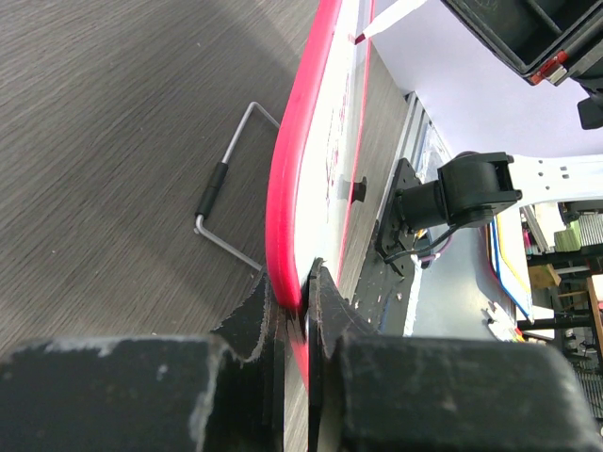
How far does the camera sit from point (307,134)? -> That's 9 cm.
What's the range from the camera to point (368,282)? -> Roughly 45 cm.
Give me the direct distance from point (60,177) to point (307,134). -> Just about 19 cm.
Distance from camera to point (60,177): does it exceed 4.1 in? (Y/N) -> Y
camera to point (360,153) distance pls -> Depth: 51 cm.
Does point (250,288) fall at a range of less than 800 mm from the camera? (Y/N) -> Y
